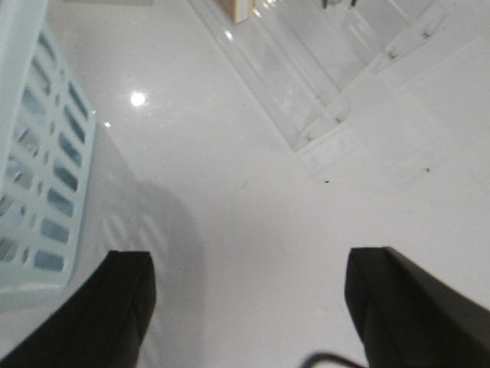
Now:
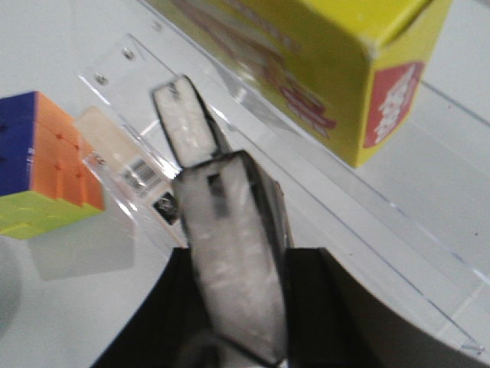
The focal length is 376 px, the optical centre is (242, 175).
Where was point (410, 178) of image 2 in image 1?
out of view
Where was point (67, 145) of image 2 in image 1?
out of view
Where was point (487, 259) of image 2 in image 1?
[442, 50]
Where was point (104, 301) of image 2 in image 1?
[122, 29]
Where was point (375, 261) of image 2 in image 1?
[358, 37]
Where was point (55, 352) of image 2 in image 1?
[71, 58]
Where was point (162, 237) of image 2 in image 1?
out of view
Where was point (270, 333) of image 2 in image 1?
out of view
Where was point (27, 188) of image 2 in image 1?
out of view
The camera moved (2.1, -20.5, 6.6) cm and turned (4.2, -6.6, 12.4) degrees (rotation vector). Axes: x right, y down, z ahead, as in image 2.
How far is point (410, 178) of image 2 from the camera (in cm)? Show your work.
Same point in image 1: out of view, so can't triangulate
Depth ~ 32.6 cm
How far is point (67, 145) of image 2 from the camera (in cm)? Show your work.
Same point in image 1: out of view, so can't triangulate
Depth ~ 33.7 cm
